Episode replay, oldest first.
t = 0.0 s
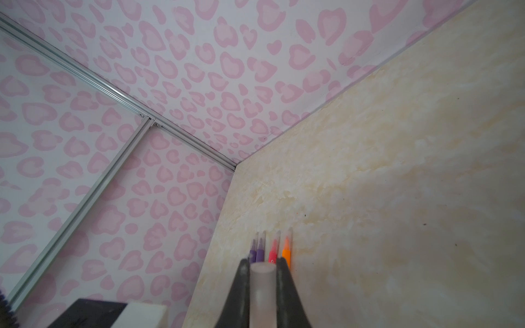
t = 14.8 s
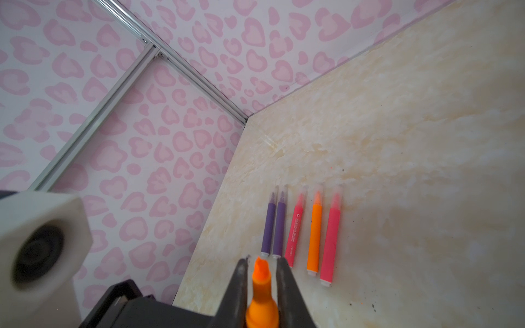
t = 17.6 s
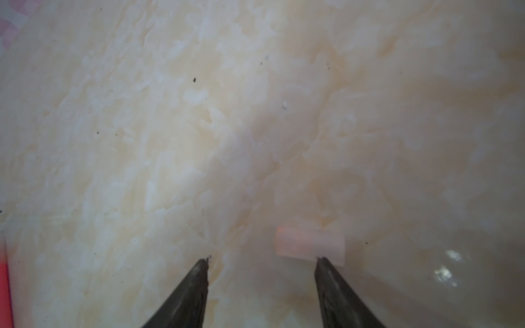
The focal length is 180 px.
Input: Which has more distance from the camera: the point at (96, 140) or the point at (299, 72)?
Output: point at (96, 140)
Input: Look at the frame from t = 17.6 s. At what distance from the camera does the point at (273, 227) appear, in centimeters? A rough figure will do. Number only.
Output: 12
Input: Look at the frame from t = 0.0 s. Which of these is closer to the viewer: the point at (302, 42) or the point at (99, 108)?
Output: point at (302, 42)
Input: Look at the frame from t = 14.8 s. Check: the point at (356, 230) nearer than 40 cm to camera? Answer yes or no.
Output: yes
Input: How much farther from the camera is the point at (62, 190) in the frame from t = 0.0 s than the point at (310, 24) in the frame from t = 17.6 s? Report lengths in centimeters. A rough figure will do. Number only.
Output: 42
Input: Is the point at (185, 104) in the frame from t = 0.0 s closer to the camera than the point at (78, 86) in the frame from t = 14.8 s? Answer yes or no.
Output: no
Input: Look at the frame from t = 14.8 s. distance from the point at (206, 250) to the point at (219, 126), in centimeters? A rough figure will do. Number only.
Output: 46
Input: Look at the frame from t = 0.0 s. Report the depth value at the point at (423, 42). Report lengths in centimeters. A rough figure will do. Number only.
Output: 33
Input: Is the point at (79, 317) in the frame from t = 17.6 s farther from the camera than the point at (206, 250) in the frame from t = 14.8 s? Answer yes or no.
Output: no
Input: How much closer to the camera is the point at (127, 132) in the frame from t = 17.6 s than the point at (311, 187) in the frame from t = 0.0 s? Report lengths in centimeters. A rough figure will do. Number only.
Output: 21
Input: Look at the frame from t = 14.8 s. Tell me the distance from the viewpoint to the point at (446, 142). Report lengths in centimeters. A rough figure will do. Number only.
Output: 22
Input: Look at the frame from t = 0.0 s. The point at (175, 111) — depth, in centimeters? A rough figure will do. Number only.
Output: 72
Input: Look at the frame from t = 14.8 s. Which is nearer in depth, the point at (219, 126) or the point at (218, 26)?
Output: point at (218, 26)
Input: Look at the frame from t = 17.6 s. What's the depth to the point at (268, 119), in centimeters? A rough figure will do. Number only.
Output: 13
